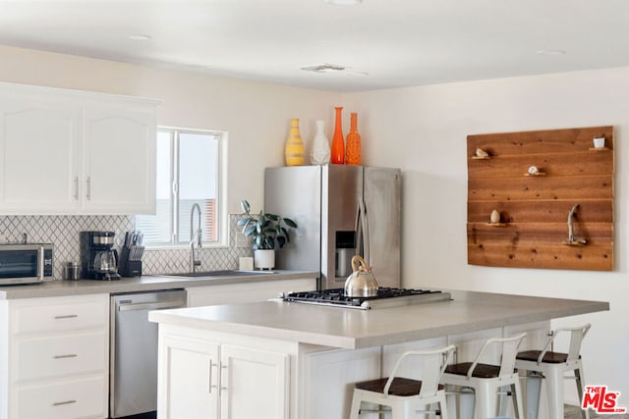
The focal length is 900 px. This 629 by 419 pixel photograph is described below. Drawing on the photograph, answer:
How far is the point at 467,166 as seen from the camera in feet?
23.0

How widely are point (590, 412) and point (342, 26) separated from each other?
319cm

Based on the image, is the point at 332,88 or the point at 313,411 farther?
the point at 332,88

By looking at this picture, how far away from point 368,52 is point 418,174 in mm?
1808

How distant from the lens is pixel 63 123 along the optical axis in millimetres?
5539

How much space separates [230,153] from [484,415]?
11.4 ft

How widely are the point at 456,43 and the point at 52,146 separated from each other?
2.54 m

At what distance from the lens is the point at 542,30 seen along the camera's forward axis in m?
5.01

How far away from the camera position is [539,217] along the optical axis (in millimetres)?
6562

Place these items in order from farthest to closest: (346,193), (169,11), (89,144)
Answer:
1. (346,193)
2. (89,144)
3. (169,11)

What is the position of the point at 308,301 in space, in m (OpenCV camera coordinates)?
(-0.03, 0.47, 4.61)

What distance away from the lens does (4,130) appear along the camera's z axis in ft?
17.3

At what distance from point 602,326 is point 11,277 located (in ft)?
13.0

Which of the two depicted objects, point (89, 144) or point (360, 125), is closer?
point (89, 144)

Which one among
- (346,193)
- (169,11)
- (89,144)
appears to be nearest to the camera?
(169,11)

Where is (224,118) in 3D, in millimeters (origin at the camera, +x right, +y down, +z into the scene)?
(-693, -705, 6918)

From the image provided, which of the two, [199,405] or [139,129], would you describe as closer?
[199,405]

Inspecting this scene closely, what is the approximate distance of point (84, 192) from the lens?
564 centimetres

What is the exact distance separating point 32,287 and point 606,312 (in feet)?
12.6

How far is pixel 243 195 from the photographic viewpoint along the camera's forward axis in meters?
7.10

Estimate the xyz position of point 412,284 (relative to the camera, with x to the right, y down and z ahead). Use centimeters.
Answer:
(80, 61, 735)

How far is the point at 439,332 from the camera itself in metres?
3.78

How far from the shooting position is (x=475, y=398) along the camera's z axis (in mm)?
4324
